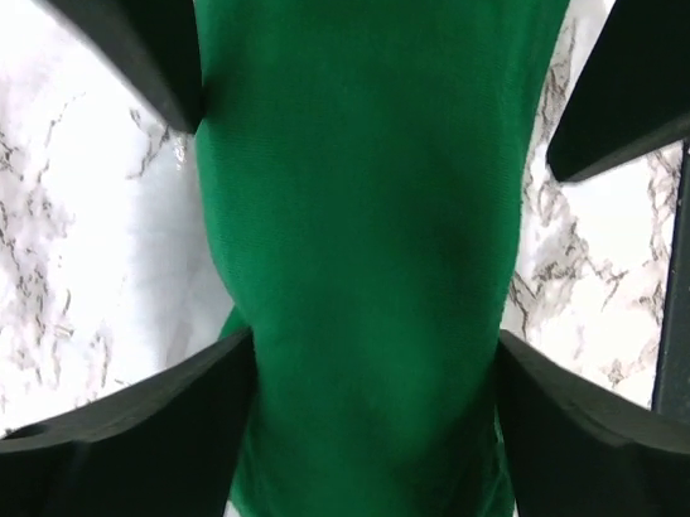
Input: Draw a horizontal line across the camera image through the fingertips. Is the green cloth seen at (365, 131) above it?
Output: yes
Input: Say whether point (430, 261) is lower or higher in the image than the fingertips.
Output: higher
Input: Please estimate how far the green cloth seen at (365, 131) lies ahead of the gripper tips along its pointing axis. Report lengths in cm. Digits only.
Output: 0.8
